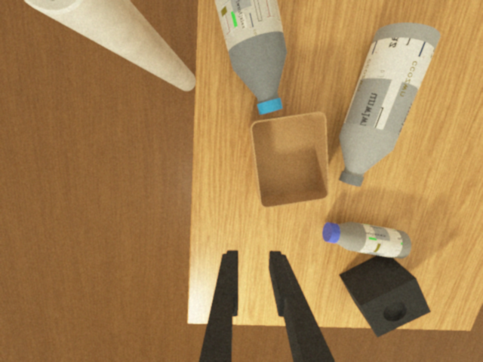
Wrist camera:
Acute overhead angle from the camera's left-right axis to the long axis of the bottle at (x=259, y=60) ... 75°
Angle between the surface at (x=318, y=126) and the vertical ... 0°
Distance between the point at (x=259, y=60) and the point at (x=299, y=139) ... 12.9 cm
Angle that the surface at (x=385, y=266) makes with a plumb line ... 0°
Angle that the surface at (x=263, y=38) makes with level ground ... 7°
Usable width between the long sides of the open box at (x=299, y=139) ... 9.2 cm
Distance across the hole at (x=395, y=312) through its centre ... 3.6 cm
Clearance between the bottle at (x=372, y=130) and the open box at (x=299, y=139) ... 1.9 cm
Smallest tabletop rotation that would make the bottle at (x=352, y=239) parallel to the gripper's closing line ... 10°
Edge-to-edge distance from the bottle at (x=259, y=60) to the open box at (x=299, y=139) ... 0.7 cm
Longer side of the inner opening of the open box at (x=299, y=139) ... 11.4 cm
